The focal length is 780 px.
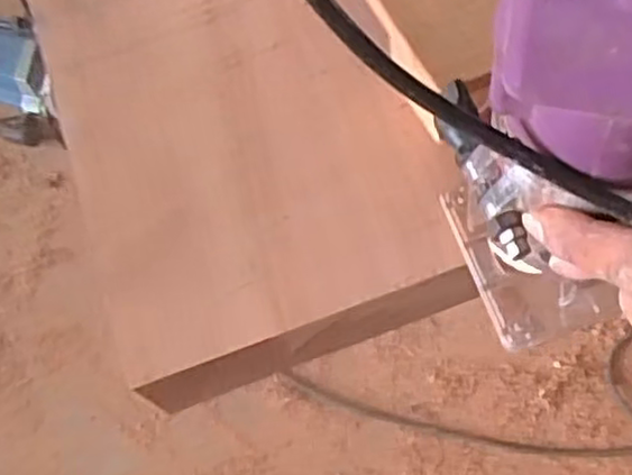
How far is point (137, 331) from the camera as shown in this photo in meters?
0.369

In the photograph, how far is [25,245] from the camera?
1.370 m

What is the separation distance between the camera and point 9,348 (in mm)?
1298

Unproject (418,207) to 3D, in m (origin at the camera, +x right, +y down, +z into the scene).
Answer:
(0.050, -0.014, 0.380)

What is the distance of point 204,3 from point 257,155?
10.2 cm

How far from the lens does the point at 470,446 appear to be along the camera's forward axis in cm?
114.4

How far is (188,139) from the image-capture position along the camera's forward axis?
0.412m

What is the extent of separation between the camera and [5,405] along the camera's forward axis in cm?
126.4

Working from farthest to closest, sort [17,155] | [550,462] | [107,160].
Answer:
1. [17,155]
2. [550,462]
3. [107,160]

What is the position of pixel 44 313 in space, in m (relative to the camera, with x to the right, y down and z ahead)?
(-0.441, 0.127, 1.312)

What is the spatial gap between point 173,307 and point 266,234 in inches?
2.24

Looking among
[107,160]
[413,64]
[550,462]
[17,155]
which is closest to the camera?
[413,64]

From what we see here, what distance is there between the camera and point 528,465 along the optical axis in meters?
1.122

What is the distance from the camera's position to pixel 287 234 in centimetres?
38.5

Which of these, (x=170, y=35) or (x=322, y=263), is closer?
(x=322, y=263)

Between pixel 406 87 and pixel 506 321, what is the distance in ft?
0.473

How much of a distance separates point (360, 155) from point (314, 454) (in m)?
0.863

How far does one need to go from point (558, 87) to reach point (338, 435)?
3.413 feet

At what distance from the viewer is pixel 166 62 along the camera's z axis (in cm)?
43.2

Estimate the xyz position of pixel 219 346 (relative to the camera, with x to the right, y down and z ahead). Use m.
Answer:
(-0.044, 0.051, 0.362)

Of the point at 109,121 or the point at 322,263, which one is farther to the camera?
the point at 109,121

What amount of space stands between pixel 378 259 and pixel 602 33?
19.9 centimetres

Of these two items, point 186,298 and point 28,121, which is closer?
point 186,298
